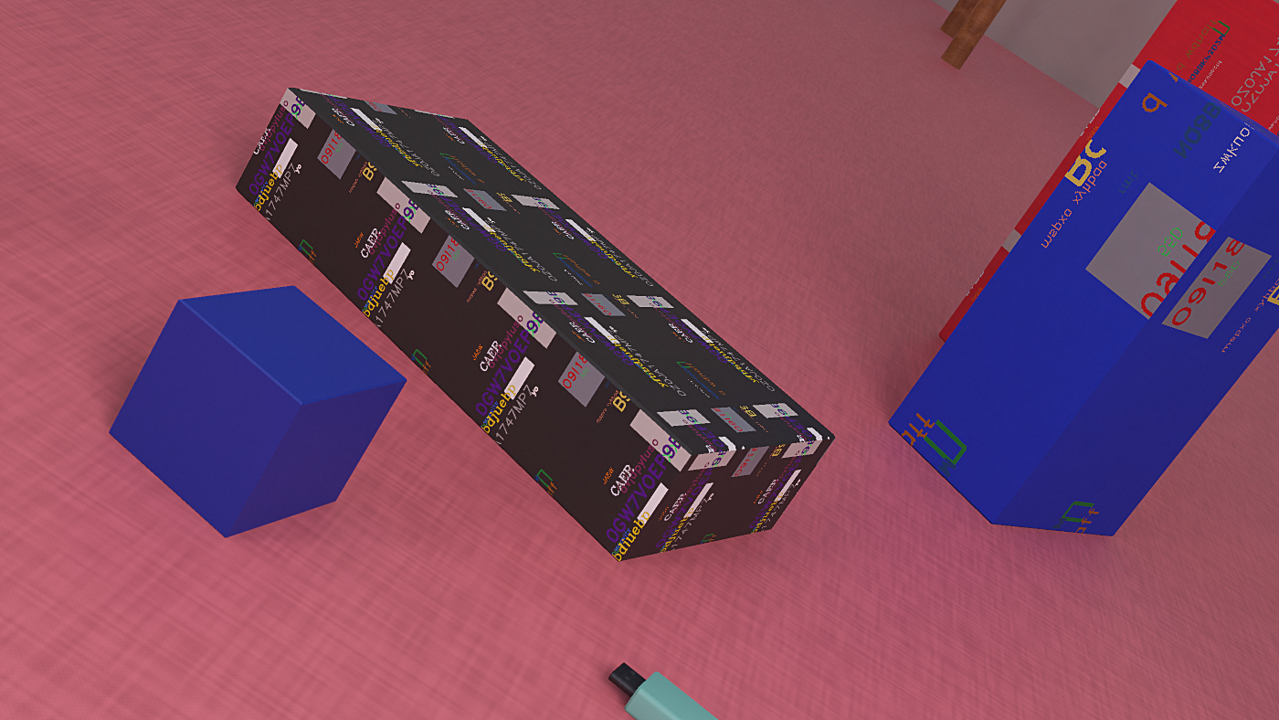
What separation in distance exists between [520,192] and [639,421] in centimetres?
12.5

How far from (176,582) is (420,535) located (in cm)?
7.7

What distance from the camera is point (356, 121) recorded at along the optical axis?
1.640 feet

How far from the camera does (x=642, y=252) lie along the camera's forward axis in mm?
682

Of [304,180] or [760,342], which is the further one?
[760,342]

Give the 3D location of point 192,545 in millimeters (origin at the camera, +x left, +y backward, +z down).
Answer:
(90, -339, 37)

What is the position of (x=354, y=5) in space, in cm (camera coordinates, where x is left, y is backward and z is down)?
(12.9, -76.1, -16.0)

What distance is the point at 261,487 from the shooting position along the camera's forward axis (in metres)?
0.345

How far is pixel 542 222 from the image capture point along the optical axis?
515mm

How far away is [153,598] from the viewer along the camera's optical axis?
317mm

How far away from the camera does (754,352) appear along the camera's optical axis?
2.134ft

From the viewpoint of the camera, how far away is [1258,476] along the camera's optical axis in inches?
38.42

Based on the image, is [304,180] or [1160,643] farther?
[1160,643]

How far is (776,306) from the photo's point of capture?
0.722 metres

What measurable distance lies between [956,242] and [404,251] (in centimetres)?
66.8

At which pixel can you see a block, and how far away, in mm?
(255, 406), 340 mm

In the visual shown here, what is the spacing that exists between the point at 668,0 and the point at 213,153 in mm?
797

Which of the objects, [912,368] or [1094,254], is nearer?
[1094,254]
